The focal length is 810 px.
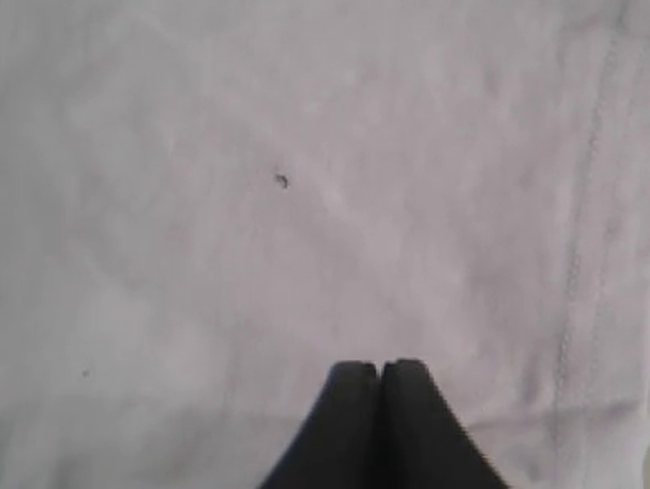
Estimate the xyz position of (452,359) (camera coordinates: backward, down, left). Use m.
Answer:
(-0.200, 0.028, -0.031)

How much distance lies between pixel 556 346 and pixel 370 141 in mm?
68

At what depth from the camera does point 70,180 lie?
19.3cm

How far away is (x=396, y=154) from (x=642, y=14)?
0.227 ft

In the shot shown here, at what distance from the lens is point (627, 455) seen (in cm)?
20.3

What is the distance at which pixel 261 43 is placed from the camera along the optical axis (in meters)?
0.191

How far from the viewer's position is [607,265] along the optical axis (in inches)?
7.81

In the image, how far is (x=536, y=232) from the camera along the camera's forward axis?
0.197m

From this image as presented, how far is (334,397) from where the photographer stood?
10.3 cm

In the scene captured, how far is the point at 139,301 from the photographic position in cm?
19.7

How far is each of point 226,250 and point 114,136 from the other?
1.46 inches

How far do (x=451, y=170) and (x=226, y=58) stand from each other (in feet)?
0.196

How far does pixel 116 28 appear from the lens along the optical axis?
0.622 feet

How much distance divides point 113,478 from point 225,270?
5.6cm

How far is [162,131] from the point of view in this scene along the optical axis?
0.632 ft

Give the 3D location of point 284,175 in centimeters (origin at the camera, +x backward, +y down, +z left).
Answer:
(-19.4, -1.6, 1.0)

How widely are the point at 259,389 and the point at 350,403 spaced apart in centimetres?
10.1

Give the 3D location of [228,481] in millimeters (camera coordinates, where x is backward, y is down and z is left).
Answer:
(-202, 57, 23)
